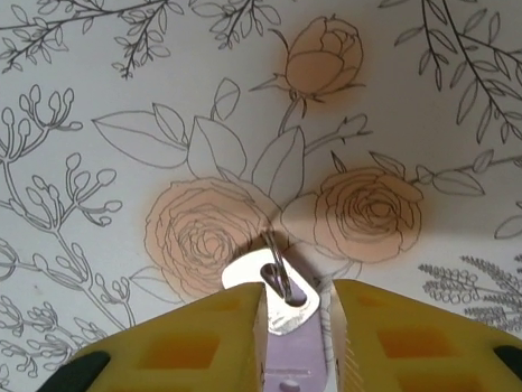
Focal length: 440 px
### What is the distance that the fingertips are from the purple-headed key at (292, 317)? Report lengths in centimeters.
My estimate: 3cm.

